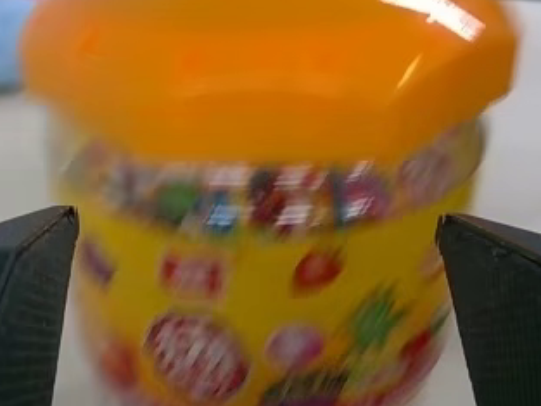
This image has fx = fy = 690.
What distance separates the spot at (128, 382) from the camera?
About 205 mm.
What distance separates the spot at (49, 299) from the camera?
About 86 mm.
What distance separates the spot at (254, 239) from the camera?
About 160 mm.
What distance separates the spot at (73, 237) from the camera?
About 103 mm.
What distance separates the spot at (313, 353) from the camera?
About 182 mm.
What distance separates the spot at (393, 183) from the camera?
About 159 mm.
